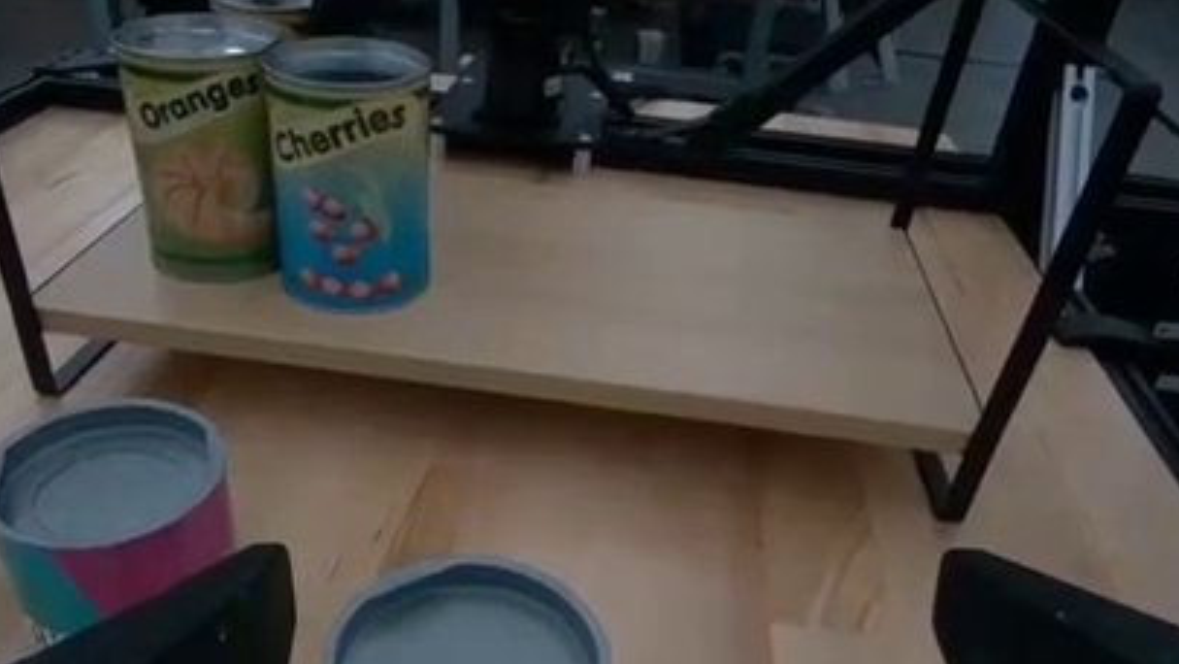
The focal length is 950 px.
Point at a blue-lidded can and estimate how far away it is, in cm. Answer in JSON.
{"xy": [350, 85], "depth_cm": 35.7}
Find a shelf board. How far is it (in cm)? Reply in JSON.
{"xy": [641, 292], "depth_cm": 44.2}
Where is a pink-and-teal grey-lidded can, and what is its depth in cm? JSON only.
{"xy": [97, 487], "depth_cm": 26.1}
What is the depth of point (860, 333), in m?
0.426
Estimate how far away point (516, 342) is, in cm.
39.9
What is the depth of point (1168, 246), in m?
0.663
